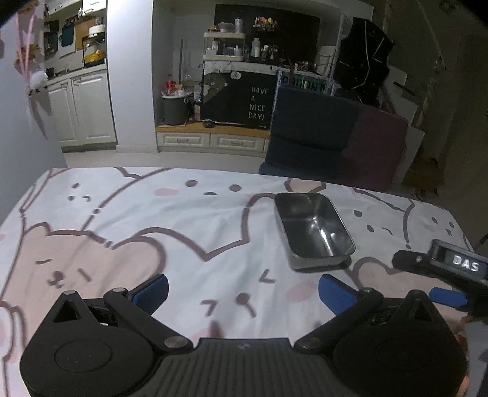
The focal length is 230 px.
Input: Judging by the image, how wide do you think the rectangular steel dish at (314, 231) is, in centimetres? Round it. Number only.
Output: 10
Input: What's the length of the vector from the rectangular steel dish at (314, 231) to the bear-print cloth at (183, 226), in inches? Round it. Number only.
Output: 9
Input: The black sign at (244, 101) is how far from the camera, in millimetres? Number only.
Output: 1722
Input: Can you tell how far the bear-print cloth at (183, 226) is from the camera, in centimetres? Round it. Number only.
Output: 36
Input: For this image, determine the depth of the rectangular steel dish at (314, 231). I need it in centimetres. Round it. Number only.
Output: 38
